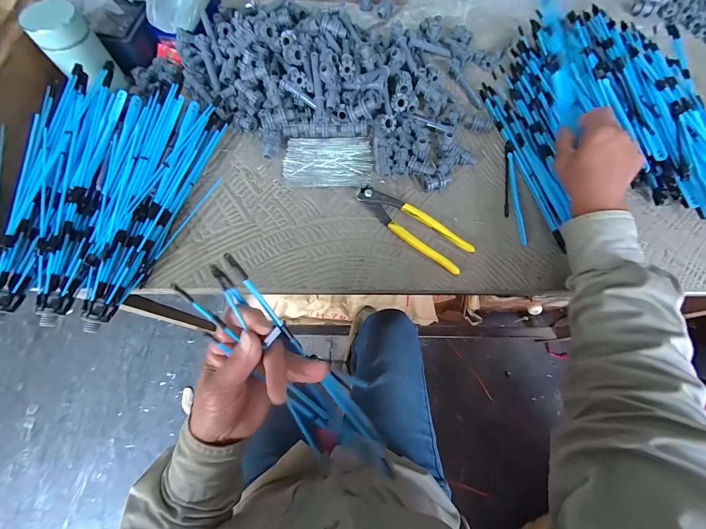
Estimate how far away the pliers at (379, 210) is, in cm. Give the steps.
Edges: (367, 185), (469, 252)
Real size parallel to the image plane ≈ 16.2 cm
Size in the image = sqrt((469 - 367)^2 + (252 - 185)^2) = 122 px
Focal length ≈ 310 px
Distance = focal length * real size / size in the image = 310 * 16.2 / 122 = 41.2 cm
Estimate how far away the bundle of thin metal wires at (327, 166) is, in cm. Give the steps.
Edges: (282, 162), (373, 162)
Real size parallel to the image plane ≈ 13.0 cm
Size in the image = 373 - 282 = 91 px
Distance = focal length * real size / size in the image = 310 * 13.0 / 91 = 44.3 cm
